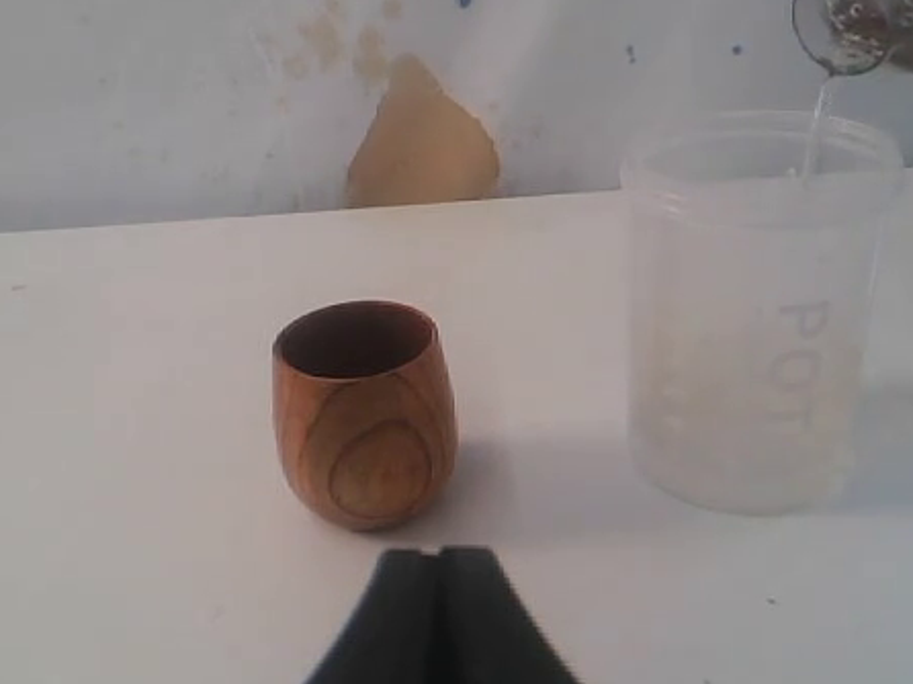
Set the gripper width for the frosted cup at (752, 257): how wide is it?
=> 8.5 centimeters
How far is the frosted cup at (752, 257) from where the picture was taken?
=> 34.9 centimeters
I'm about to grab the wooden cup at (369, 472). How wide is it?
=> 6.9 centimeters
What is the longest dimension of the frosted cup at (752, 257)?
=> 16.1 centimeters
